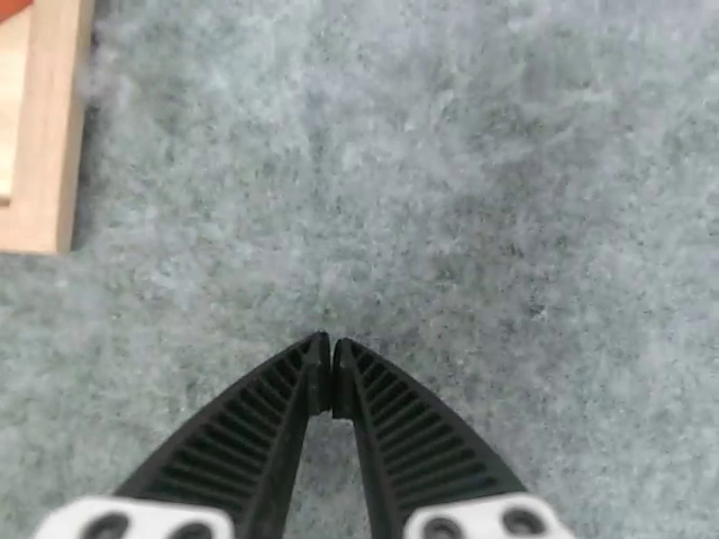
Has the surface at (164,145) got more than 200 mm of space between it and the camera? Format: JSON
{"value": false}
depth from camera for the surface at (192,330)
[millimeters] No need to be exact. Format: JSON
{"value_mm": 132}
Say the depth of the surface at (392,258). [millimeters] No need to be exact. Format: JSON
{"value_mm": 142}
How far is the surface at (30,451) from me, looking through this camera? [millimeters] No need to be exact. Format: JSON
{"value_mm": 125}
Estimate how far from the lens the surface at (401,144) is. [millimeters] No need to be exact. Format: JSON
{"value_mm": 144}
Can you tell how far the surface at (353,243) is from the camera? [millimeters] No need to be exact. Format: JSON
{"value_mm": 140}
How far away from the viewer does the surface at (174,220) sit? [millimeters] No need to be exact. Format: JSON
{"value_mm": 133}
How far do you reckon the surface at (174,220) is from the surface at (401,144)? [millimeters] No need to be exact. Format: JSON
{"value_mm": 65}
